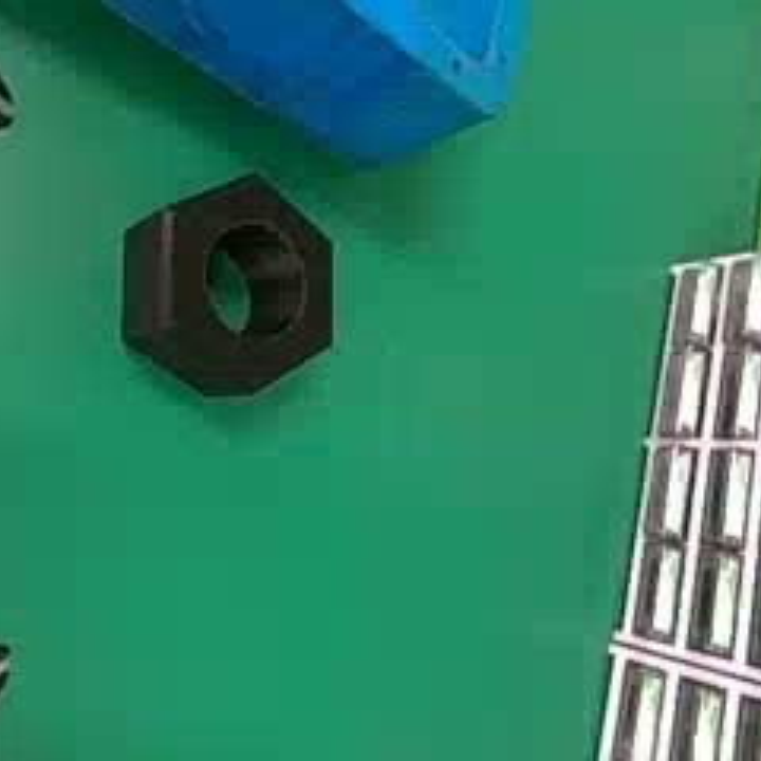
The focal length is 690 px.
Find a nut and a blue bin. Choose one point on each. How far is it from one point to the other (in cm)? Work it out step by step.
Nut: at (236, 220), depth ~ 29.2 cm
Blue bin: at (385, 71), depth ~ 30.3 cm
Gap across the image ~ 9.4 cm
Depth gap = 30.3 - 29.2 = 1.1 cm
Straight-line distance = sqrt(gap across the image**2 + depth gap**2) = sqrt(9.4**2 + 1.1**2) = 9.5 cm
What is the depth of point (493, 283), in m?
0.468
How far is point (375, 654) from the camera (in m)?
0.395
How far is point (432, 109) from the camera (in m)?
0.322
